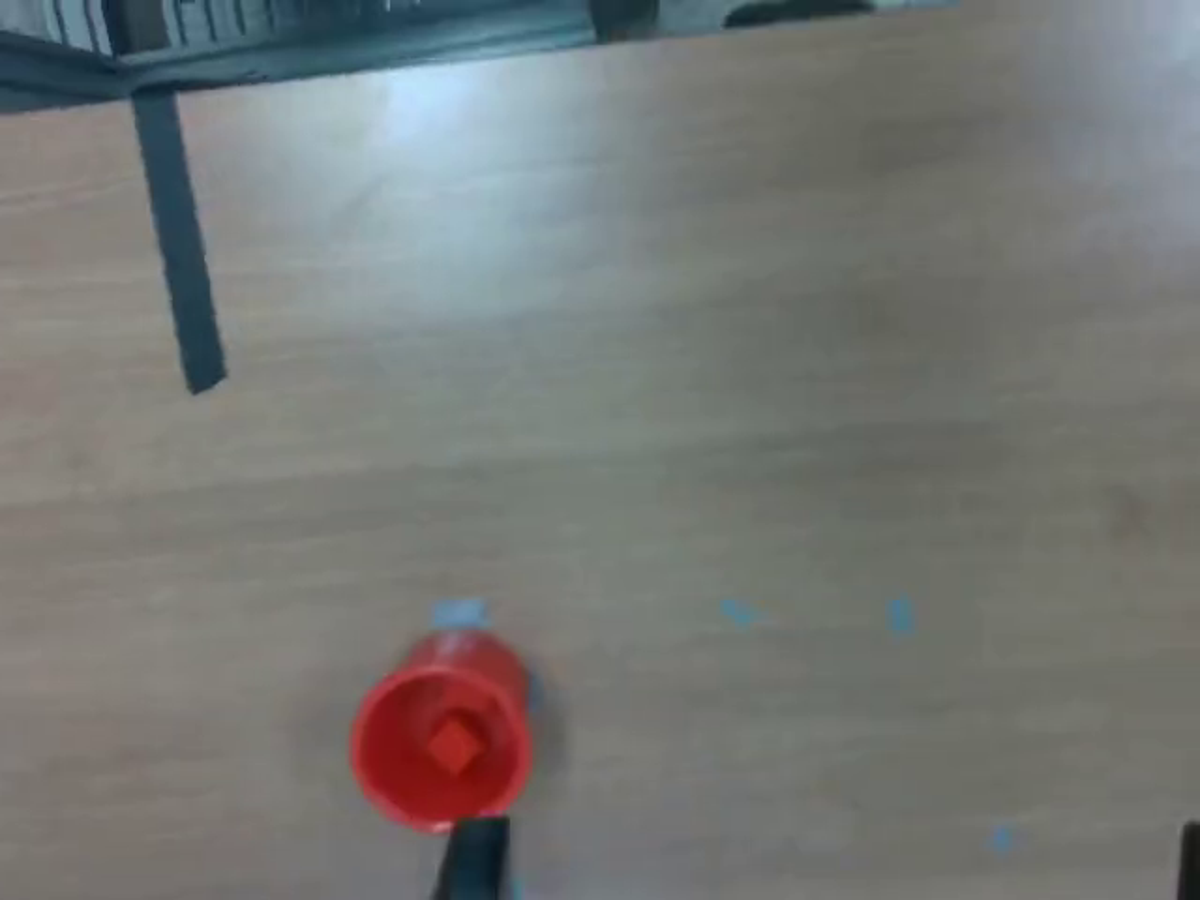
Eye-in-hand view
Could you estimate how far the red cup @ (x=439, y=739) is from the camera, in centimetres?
64.8 cm.

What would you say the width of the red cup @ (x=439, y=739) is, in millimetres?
93 mm.

